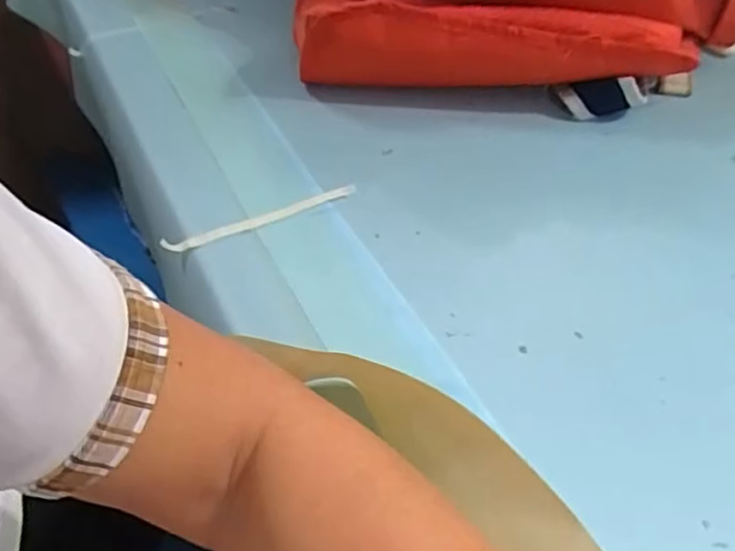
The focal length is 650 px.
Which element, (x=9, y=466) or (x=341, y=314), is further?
(x=341, y=314)

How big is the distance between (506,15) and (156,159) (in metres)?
0.294

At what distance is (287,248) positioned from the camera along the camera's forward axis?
426 mm

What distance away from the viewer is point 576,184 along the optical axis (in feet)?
1.490

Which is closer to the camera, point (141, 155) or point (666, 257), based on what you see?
point (666, 257)

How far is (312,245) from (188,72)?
249 millimetres

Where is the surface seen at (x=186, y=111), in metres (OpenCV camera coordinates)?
(-0.149, -0.136, 0.544)

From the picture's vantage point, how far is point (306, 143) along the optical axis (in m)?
0.497

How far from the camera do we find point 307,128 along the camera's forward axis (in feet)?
1.676

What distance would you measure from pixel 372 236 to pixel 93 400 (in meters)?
0.246

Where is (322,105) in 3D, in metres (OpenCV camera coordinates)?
(-0.037, -0.140, 0.538)

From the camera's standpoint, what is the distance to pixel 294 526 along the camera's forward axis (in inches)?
9.53

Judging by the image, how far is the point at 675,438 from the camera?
363 millimetres

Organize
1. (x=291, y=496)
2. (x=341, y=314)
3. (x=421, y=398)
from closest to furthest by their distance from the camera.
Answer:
(x=291, y=496), (x=421, y=398), (x=341, y=314)

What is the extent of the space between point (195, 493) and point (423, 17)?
1.220ft

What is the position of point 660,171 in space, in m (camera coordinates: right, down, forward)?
(0.212, -0.075, 0.459)

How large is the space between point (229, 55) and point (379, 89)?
0.470 ft

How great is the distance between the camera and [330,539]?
23.6 cm

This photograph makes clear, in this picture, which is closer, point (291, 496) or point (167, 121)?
point (291, 496)

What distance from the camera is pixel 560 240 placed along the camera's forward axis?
42.4 centimetres

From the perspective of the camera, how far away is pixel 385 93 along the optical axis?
1.785ft

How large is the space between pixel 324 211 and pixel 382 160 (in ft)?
0.221

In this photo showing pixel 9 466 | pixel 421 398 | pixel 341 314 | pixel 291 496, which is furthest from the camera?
pixel 341 314
